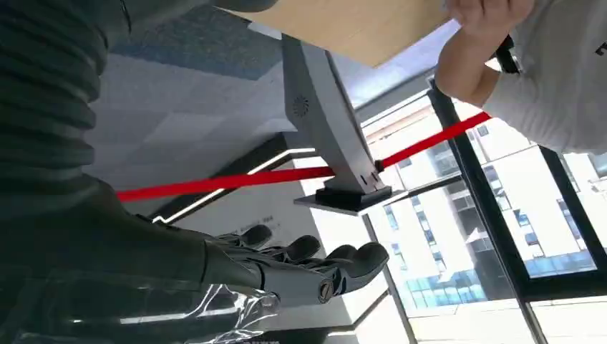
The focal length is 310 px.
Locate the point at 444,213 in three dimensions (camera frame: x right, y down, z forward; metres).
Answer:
(1.534, 0.434, 3.386)

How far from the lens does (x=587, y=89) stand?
2.071 ft

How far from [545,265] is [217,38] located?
3251 millimetres

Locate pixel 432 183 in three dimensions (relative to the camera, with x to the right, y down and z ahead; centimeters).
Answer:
(141.5, 9.7, 340.6)

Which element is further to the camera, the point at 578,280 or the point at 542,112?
the point at 578,280

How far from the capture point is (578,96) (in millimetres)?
642

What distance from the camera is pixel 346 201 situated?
1.218m

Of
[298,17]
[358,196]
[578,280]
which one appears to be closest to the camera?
[298,17]

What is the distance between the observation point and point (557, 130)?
0.680 metres

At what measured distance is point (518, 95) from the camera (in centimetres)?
69.3

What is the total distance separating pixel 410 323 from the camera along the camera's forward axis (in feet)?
11.992

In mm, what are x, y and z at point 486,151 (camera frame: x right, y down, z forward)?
(1808, -226, 3056)

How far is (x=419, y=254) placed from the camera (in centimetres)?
357.0

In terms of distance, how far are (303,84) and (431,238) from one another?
2790mm

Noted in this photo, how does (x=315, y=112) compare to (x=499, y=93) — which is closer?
(x=499, y=93)

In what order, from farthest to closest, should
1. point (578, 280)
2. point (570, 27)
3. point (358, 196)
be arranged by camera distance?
1. point (578, 280)
2. point (358, 196)
3. point (570, 27)

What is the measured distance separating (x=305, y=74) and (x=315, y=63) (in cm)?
10.9

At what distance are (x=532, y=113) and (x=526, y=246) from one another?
9.112 ft

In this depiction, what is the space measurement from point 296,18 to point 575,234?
333.9 centimetres

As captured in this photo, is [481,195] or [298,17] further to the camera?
[481,195]

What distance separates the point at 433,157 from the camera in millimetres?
3410

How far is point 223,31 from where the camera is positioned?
1.501 metres

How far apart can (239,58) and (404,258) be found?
2974 mm
